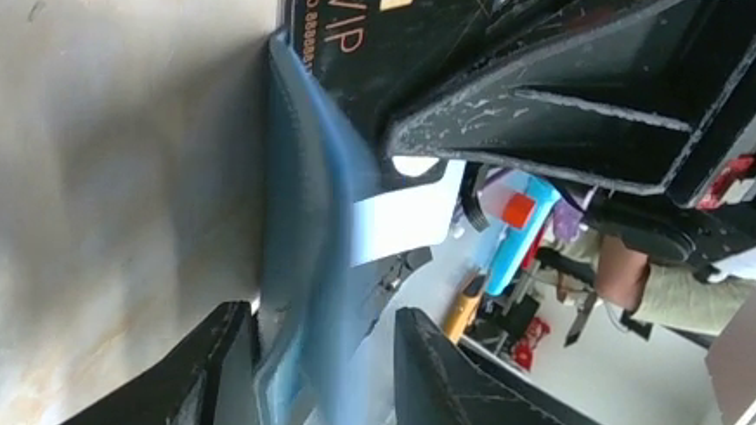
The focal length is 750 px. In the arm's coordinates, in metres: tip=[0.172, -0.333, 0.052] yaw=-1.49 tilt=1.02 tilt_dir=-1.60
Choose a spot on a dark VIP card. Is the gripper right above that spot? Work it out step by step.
Dark VIP card: pixel (389, 2)
Where the gripper would land: (156, 235)
Error right in the picture ≈ 0.068 m
Error up in the picture ≈ 0.024 m
Picture right, in the arm's axes = (cos(yaw), sin(yaw)) = (cos(-1.49), sin(-1.49)) = (0.081, -0.997)
Picture up, in the arm's axes = (-sin(yaw), cos(yaw)) = (0.997, 0.081)
Move = error right × picture right + error up × picture up = 0.068 × (0.081, -0.997) + 0.024 × (0.997, 0.081) = (0.029, -0.066) m
Goal = tip + move = (0.172, -0.333) + (0.029, -0.066) = (0.201, -0.399) m
Length of the move = √(0.029² + (-0.066)²) = 0.072 m
Lined up (within 0.02 m)? 0.072 ≥ 0.02, so no
